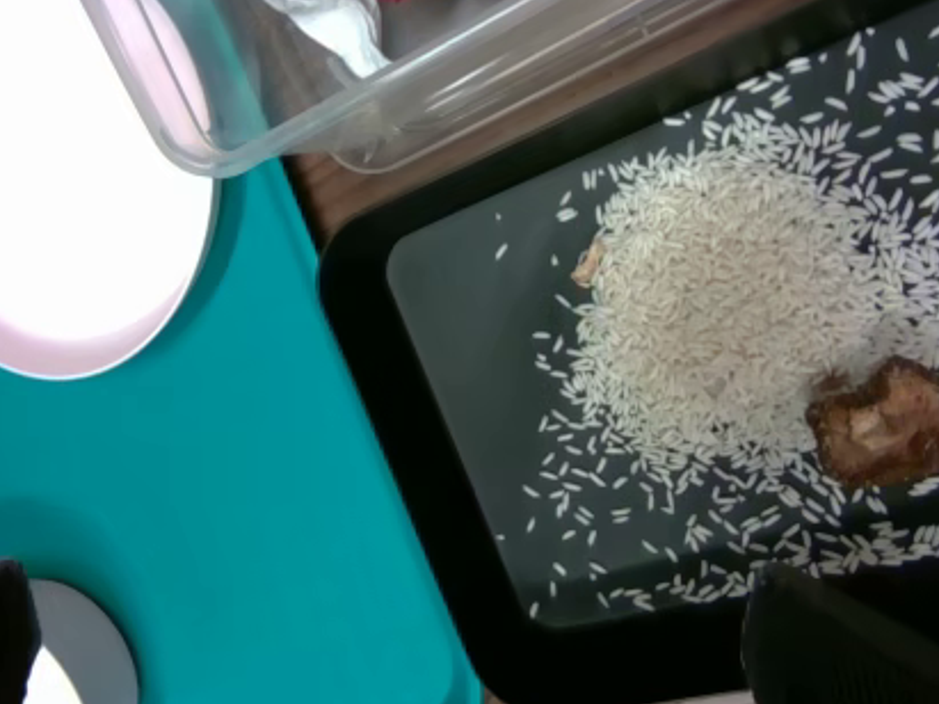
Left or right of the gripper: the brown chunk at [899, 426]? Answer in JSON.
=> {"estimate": "right"}
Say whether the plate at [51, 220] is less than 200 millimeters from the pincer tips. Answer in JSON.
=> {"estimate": false}
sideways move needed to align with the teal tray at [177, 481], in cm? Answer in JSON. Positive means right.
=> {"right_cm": -9.9}
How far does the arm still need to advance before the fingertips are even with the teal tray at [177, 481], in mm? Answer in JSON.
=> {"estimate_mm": 212}
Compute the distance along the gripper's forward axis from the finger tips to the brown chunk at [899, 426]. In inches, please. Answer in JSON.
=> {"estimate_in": 4.6}
